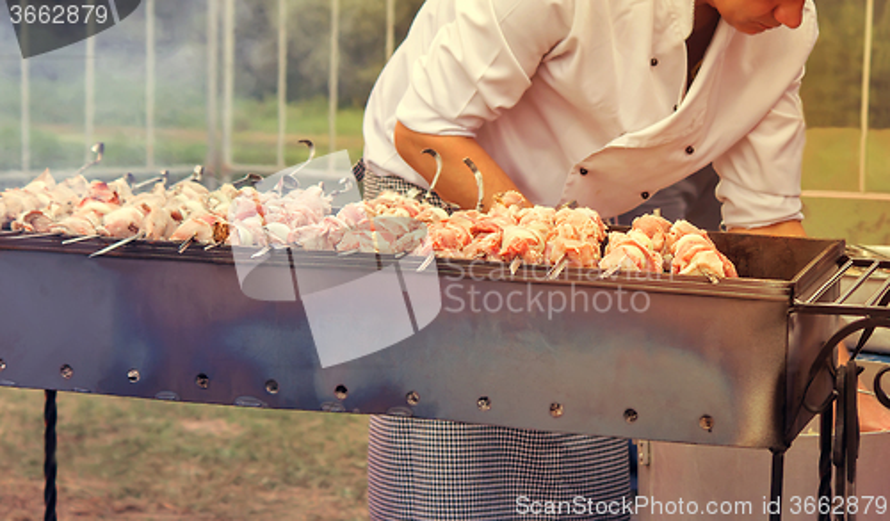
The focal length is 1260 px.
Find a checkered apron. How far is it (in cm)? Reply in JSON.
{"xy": [488, 461], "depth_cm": 244.8}
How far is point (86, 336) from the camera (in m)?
2.041
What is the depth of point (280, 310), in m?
1.962
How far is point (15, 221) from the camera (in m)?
2.137
